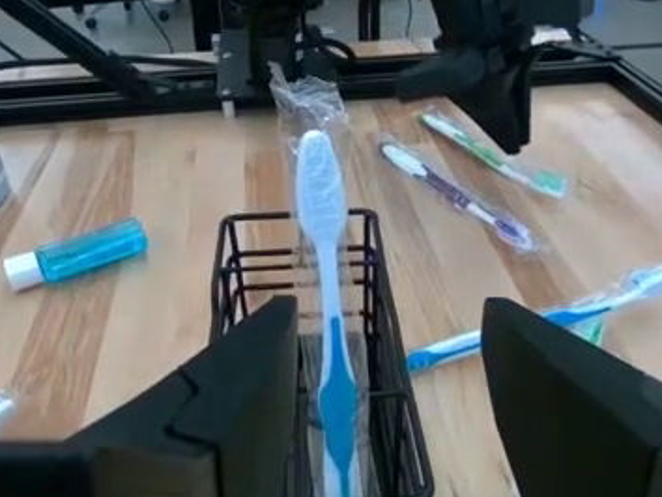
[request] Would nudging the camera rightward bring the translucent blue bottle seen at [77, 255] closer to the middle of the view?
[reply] no
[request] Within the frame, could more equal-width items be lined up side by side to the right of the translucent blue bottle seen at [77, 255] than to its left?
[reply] yes
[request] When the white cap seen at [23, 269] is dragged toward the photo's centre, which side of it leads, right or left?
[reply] right
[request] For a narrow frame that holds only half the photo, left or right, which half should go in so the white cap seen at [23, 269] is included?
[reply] left
